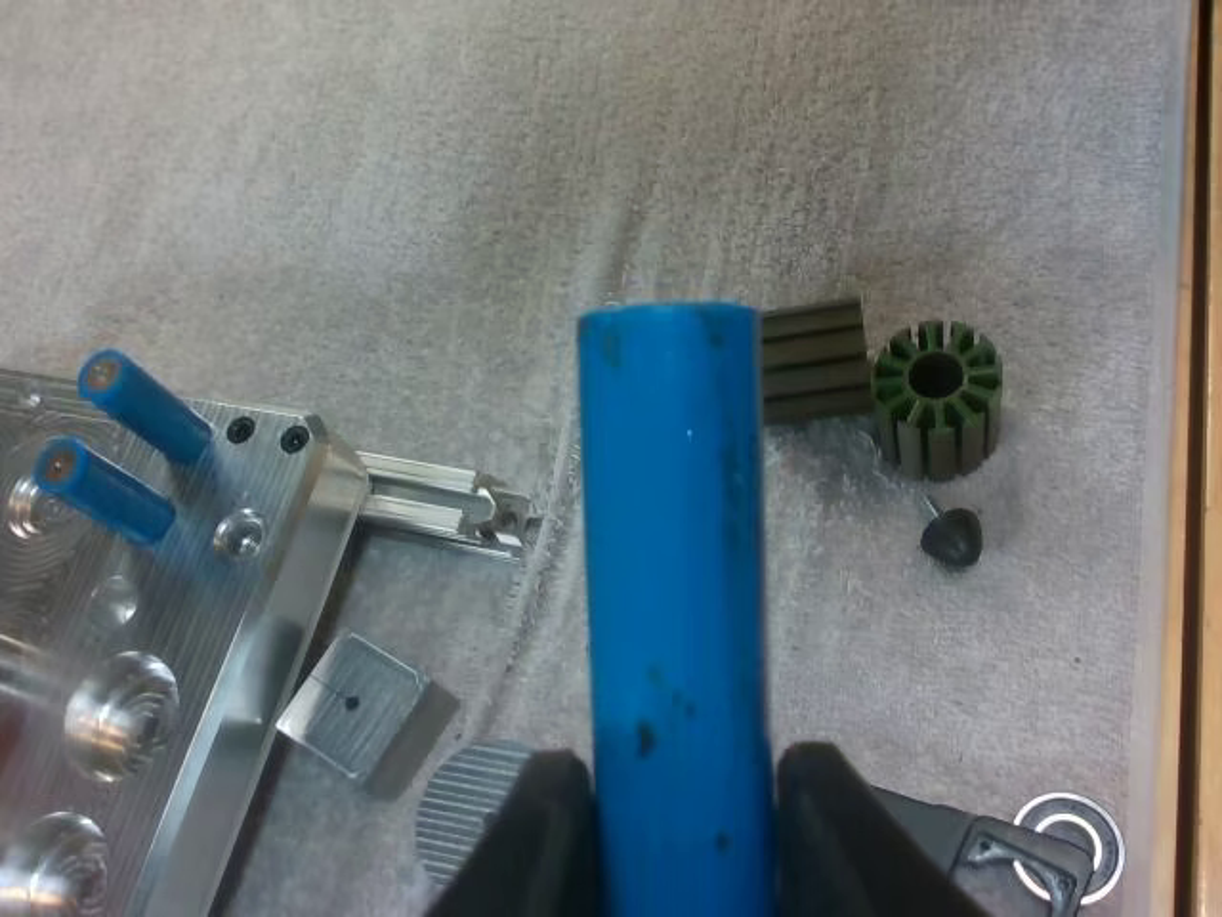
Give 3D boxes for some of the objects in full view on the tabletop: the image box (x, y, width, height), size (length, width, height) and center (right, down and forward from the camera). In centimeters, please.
black plastic tool: [920, 497, 63, 72], [1.9, 1.8, 1.6], [11.1, 2.7, 37.7] cm
green slotted motor core: [871, 321, 131, 159], [6.0, 4.0, 3.9], [10.9, -2.5, 38.9] cm
silver metal block: [277, 632, 181, 165], [4.2, 3.9, 3.0], [-8.0, 8.8, 39.7] cm

